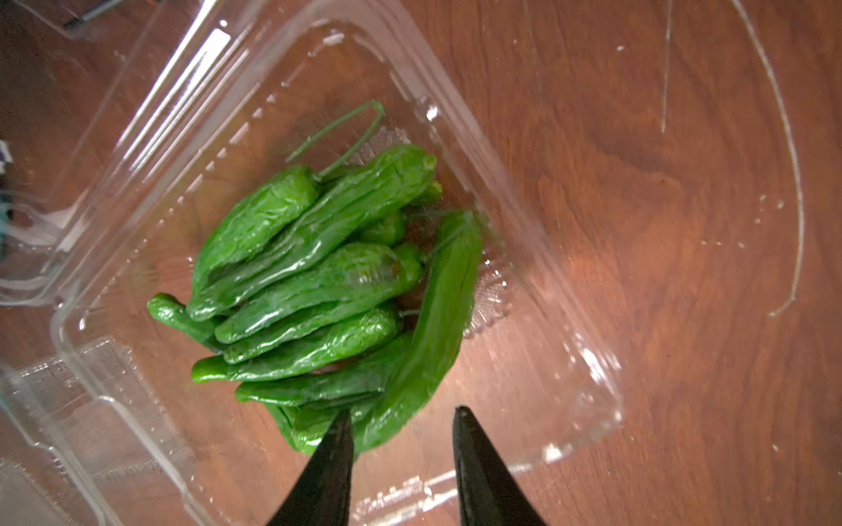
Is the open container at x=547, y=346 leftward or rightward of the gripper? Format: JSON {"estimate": "right"}
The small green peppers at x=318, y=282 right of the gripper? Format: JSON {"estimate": false}
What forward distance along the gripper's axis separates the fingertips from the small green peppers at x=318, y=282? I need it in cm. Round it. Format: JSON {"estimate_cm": 3}
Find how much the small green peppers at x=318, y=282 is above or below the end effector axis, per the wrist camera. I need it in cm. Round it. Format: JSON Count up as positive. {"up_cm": 3}
